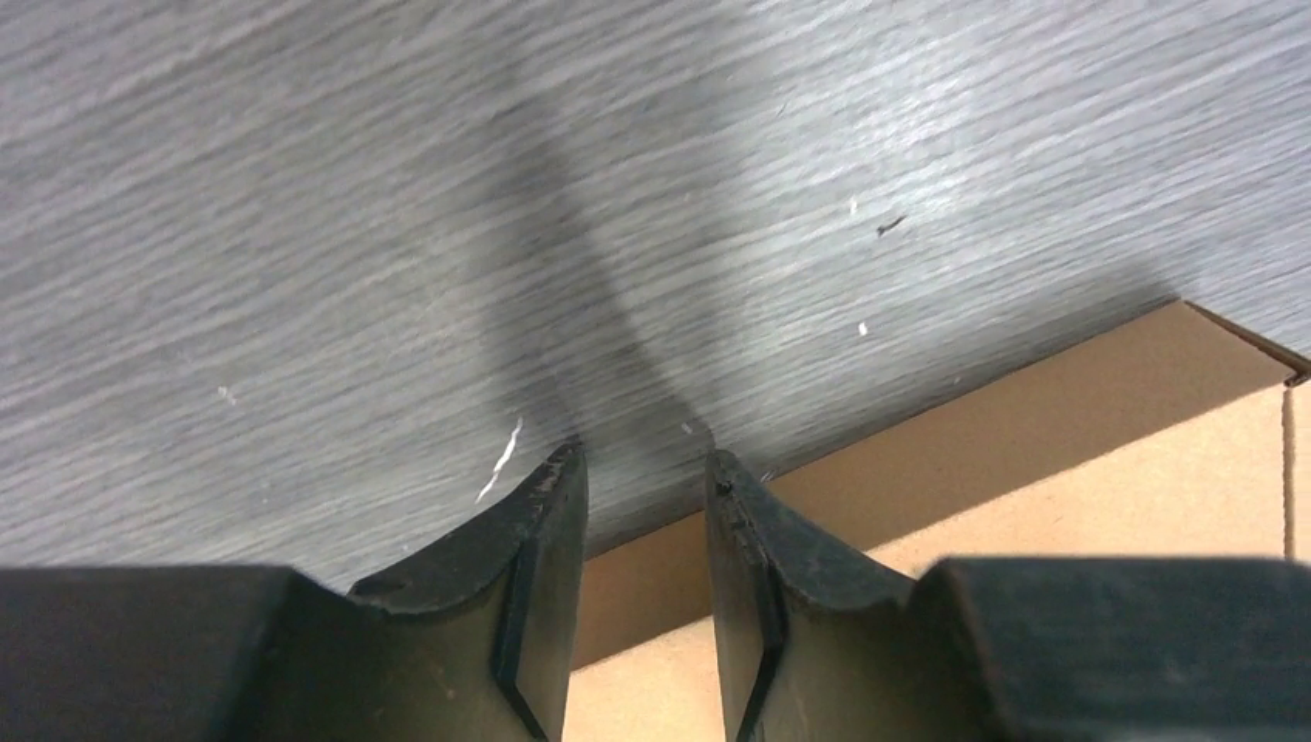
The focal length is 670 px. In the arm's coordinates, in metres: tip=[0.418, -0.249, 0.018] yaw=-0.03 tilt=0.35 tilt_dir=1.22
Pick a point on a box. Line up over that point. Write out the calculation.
Box: pixel (1121, 452)
Where the gripper would land: (644, 455)
Offset right in the image ≈ 0.090 m
Offset up in the image ≈ 0.013 m
Image right, in the arm's axes = (cos(yaw), sin(yaw)) = (cos(-0.03), sin(-0.03)) = (1.000, -0.030)
Image up, in the arm's axes = (-sin(yaw), cos(yaw)) = (0.030, 1.000)
Move = offset right · image right + offset up · image up = 0.090 · (1.000, -0.030) + 0.013 · (0.030, 1.000) = (0.090, 0.010) m
Target = tip + move = (0.418, -0.249) + (0.090, 0.010) = (0.508, -0.239) m
Distance to move = √(0.090² + 0.010²) = 0.091 m
Lined up before the move (within 0.02 m)? 0.091 ≥ 0.02, so no
